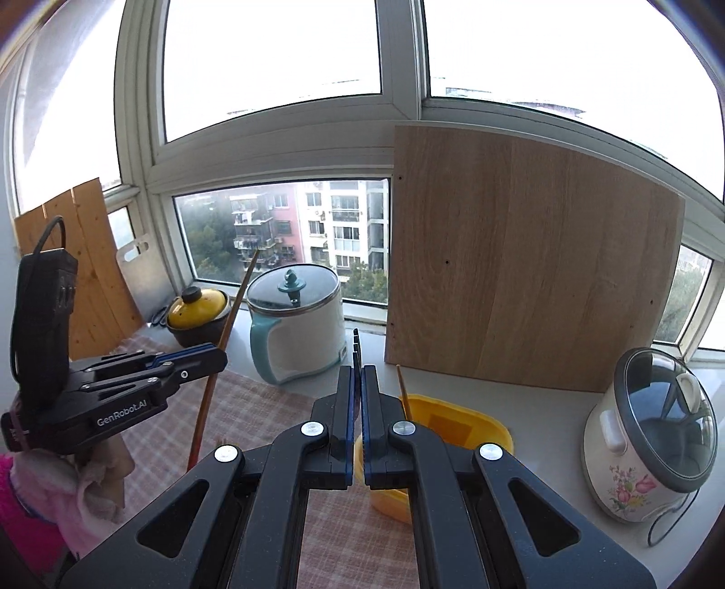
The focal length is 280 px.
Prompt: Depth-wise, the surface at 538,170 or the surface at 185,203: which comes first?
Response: surface at 538,170

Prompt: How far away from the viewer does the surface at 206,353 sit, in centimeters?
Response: 17.3

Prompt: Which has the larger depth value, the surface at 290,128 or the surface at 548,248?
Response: surface at 290,128

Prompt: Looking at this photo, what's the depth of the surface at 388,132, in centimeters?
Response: 37.4

